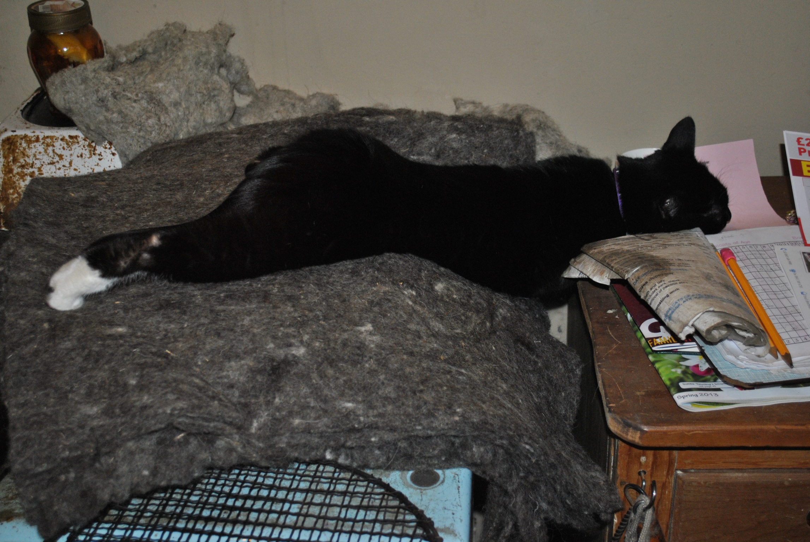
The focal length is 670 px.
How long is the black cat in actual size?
79.0 centimeters
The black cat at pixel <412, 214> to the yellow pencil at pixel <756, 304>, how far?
38.9 centimeters
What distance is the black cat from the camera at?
76.9 centimeters
